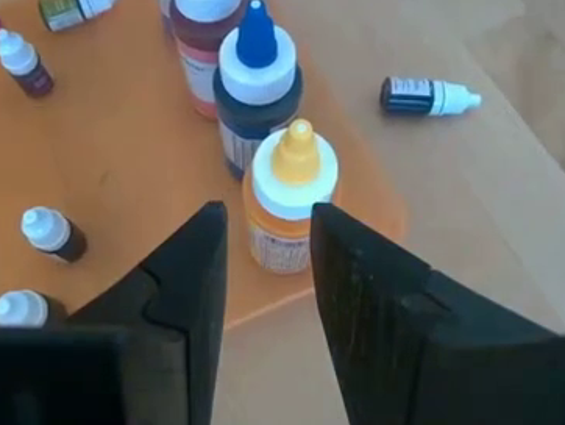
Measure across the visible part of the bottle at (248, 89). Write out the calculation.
Physical size ≈ 3.3 cm
Edge pixels: (214, 89), (302, 89)
Apparent size = 302 − 214 = 88 px
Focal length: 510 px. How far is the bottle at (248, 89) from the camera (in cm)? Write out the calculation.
Depth = focal length × physical size ÷ apparent size = 510 × 3.3 ÷ 88 = 19.1 cm
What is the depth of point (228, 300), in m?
0.24
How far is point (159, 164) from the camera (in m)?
0.27
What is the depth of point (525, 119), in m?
0.26
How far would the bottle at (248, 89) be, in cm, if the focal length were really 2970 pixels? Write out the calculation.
Depth = focal length × physical size ÷ apparent size = 2970 × 3.3 ÷ 88 = 111.4 cm
